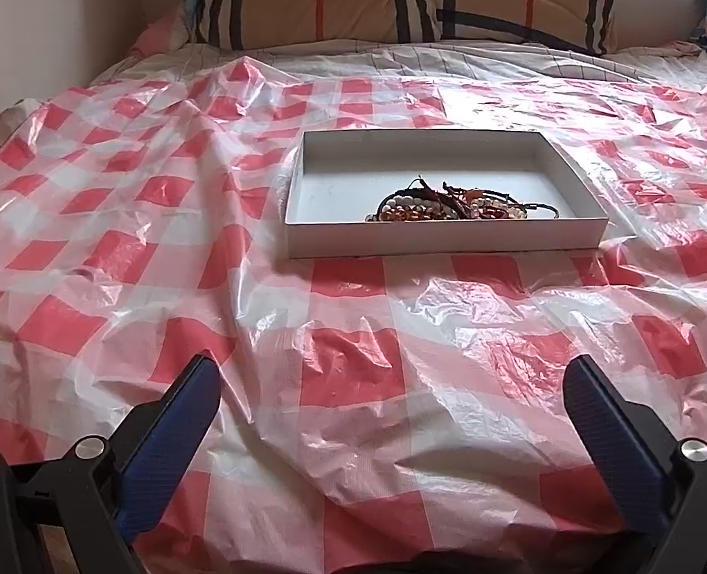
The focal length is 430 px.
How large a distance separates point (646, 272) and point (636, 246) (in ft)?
0.104

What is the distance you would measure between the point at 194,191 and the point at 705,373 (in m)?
0.494

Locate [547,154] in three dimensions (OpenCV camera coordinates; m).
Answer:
(0.230, -0.154, 0.452)

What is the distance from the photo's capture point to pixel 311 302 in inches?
11.59

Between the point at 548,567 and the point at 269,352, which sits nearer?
the point at 548,567

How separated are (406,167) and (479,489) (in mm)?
375

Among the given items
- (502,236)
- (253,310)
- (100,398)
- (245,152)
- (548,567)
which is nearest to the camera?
(548,567)

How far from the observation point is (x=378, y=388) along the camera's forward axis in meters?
0.223

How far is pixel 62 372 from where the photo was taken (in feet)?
0.719

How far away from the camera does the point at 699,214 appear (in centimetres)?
35.1

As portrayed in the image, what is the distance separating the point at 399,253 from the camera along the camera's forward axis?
1.171 feet

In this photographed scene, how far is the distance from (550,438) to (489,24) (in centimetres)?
110.1

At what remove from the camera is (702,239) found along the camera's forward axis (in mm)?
319

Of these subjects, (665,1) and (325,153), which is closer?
(325,153)

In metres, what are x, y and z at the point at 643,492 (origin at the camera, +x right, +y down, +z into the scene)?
(0.057, 0.044, 0.065)

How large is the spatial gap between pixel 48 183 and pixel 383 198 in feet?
1.404

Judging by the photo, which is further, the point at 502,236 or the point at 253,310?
the point at 502,236

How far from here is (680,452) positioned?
62 millimetres

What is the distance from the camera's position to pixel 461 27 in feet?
3.104

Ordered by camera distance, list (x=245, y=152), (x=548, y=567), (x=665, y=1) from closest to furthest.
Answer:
(x=548, y=567) < (x=245, y=152) < (x=665, y=1)

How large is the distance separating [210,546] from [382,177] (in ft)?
1.272

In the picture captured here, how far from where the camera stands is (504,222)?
33.9cm

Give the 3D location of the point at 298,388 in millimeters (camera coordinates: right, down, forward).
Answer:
(-30, 56, 227)
